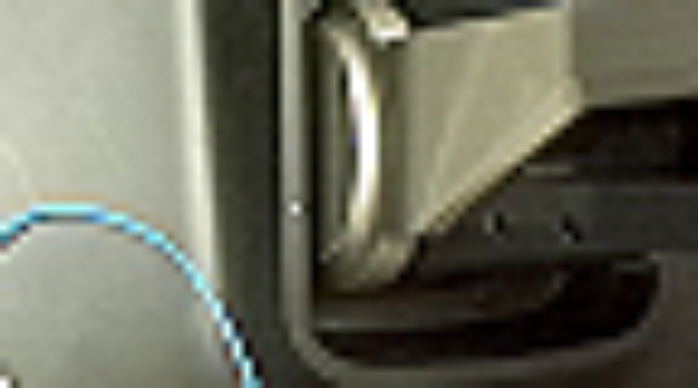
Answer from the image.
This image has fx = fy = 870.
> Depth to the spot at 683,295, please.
about 482 mm
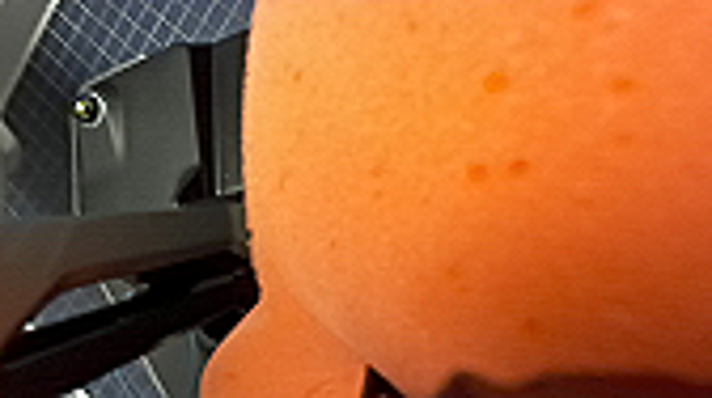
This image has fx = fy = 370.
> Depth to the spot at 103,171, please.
about 534 mm
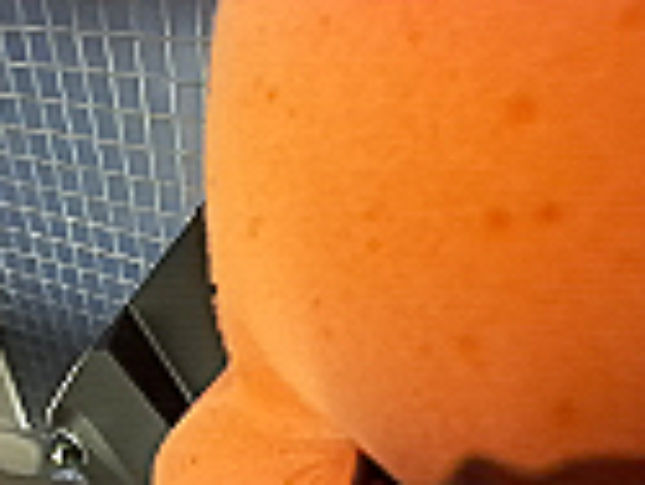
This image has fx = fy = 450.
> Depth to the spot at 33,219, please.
about 869 mm
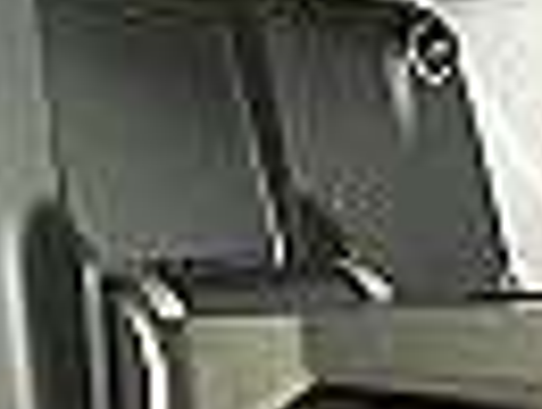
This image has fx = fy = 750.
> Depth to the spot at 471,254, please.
about 753 mm
